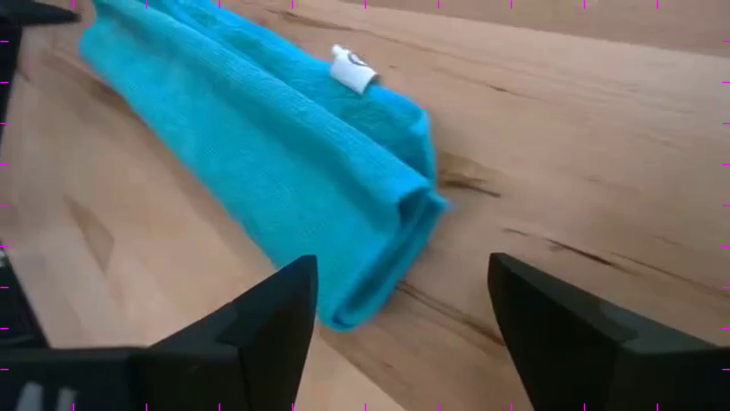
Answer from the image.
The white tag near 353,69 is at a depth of 14.7 centimetres.
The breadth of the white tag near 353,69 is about 1.2 centimetres.
